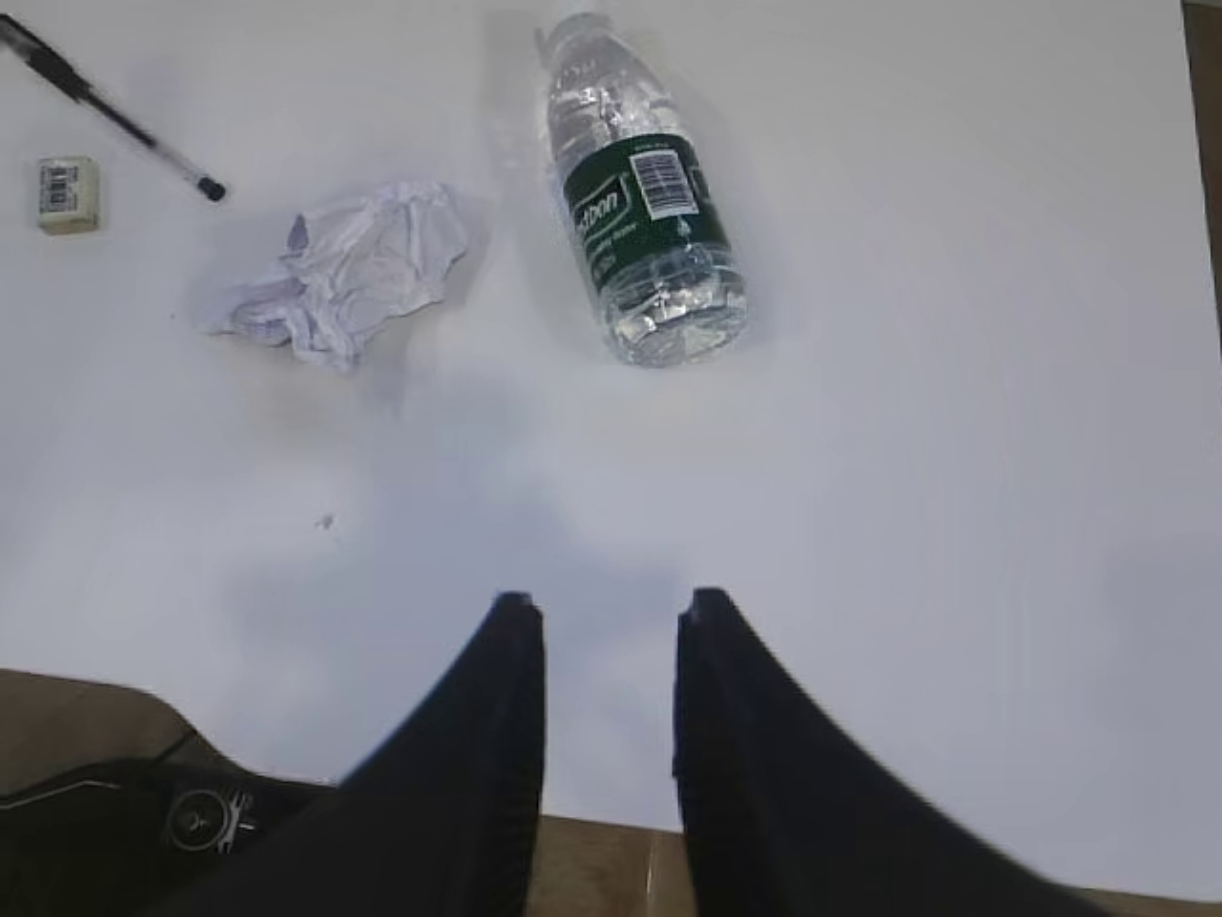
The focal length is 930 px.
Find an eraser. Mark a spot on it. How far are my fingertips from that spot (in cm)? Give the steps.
Where the fingertips would meet: pixel (606, 619), depth ≈ 12.1 cm
Eraser: pixel (67, 191), depth ≈ 41.2 cm
Forward = object depth − fingertip depth = 41.2 − 12.1 = 29.1 cm
Right of the fingertips ≈ -23.8 cm
Down from the fingertips ≈ -12.6 cm
Distance = √(forward² + right² + down²) = √(29.1² + (-23.8)² + (-12.6)²) = 39.6 cm
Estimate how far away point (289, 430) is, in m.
0.40
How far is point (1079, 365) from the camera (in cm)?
43.7
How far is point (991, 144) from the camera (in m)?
0.47
